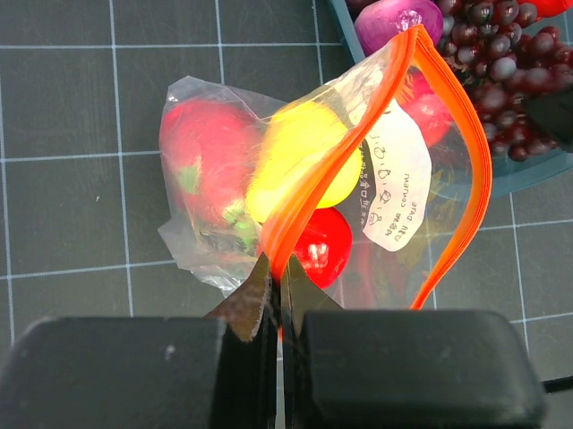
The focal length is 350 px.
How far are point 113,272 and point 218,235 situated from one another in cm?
12.5

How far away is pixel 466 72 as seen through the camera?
13.40 inches

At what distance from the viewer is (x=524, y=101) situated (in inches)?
12.27

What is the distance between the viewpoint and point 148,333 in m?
0.034

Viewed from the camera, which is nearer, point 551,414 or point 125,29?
point 551,414

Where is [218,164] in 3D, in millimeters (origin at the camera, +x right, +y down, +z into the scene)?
(-52, -39, 262)

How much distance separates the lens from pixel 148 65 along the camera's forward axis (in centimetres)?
34.7

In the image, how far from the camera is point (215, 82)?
35.6 cm

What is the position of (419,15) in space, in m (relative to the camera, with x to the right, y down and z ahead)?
(0.111, -0.169, 0.292)

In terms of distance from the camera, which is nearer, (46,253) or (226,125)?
(226,125)

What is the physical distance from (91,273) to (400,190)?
285 millimetres

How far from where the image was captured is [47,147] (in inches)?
12.93

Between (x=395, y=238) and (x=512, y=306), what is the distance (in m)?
0.260

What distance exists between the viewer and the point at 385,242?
0.242 meters

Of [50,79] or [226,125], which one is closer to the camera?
[226,125]

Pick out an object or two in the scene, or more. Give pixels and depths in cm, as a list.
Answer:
- yellow fruit (300, 152): 21.6 cm
- large red fruit (207, 152): 26.6 cm
- orange-red zipper (358, 134): 11.6 cm

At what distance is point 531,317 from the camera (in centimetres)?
39.9

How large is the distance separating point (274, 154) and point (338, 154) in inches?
4.69
